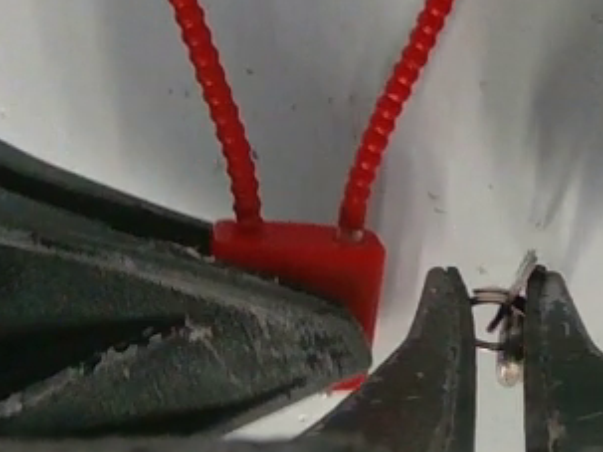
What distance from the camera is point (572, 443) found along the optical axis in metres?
0.07

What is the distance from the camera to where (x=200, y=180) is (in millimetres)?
222

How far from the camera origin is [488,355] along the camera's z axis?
102 millimetres

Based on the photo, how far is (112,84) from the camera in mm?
236

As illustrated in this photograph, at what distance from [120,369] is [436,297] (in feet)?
0.20

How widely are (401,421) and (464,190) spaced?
95mm

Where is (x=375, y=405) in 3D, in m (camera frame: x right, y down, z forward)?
(0.008, 0.019, 0.090)

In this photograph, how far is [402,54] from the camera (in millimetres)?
178

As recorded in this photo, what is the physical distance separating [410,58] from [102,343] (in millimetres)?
77

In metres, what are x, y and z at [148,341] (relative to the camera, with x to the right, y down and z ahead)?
(-0.025, 0.020, 0.161)

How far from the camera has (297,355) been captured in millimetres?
168

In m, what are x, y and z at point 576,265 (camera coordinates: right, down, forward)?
(0.053, 0.008, 0.160)

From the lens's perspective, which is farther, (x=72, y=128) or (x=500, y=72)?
(x=72, y=128)

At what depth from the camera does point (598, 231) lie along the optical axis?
156mm

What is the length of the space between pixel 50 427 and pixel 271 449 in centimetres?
13.3

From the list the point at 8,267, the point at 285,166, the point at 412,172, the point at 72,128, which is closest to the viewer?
the point at 8,267

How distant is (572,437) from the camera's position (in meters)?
0.08

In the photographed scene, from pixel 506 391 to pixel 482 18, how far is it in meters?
0.10

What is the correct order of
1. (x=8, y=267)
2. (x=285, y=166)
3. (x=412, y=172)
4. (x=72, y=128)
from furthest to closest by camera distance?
1. (x=72, y=128)
2. (x=285, y=166)
3. (x=412, y=172)
4. (x=8, y=267)

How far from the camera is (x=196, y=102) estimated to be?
0.715ft

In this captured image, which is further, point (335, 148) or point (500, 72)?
point (335, 148)

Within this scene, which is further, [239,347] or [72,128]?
[72,128]

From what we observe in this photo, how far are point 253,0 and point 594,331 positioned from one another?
106mm
